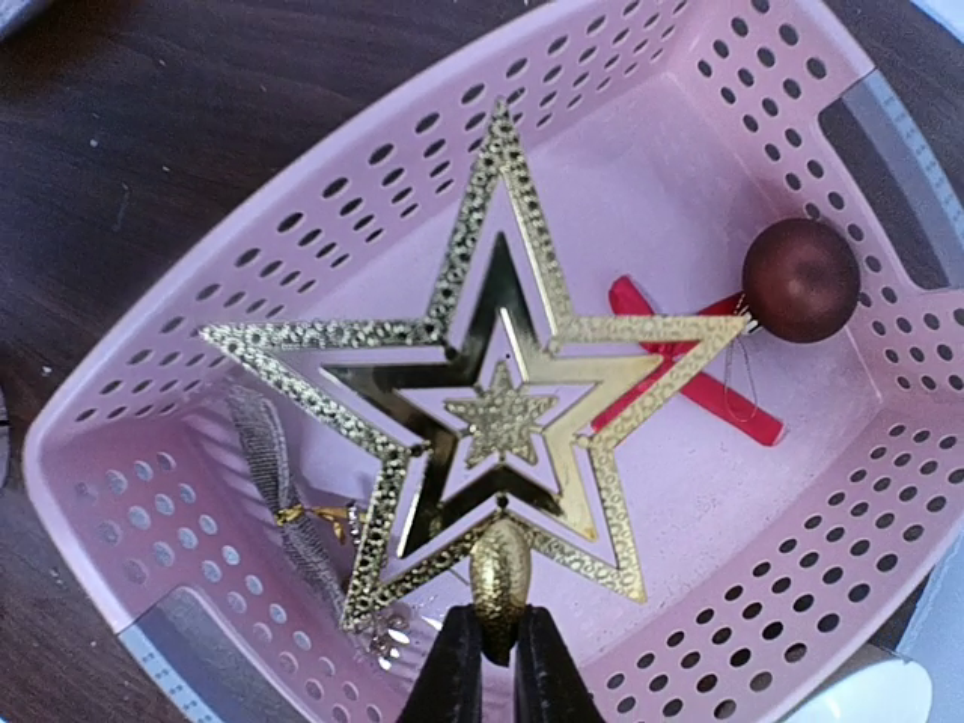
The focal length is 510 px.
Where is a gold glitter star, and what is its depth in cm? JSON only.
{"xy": [500, 417], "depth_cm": 8.5}
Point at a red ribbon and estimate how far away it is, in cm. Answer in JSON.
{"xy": [627, 302], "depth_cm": 19.0}
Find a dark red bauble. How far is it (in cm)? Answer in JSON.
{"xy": [802, 271], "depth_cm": 16.0}
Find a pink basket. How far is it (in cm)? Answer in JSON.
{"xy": [668, 116], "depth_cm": 19.3}
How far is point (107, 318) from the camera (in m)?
0.192
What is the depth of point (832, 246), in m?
0.158
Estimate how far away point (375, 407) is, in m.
0.085
